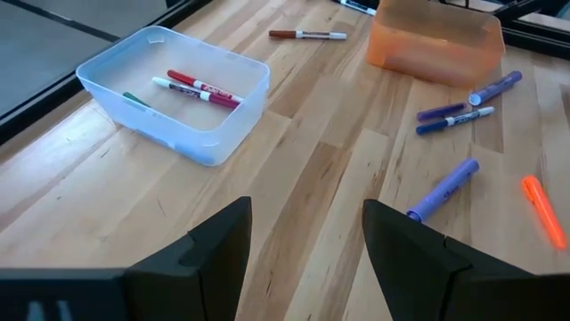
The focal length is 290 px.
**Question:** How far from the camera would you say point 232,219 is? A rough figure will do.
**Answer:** 8 cm

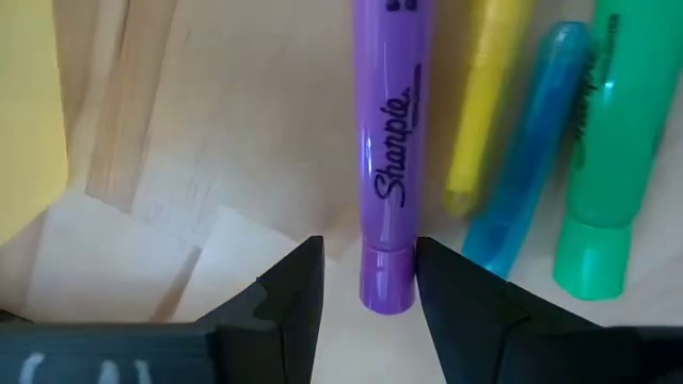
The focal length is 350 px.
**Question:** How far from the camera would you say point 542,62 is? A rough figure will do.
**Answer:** 8 cm

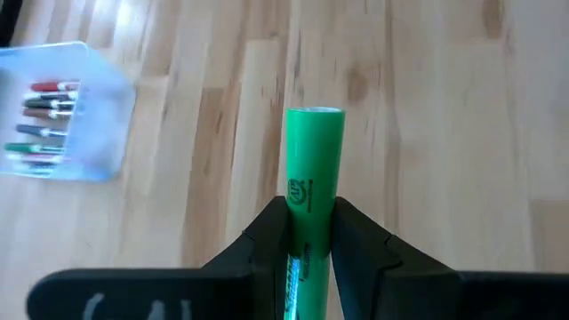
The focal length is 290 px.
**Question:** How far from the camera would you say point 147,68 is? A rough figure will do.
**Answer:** 31 cm

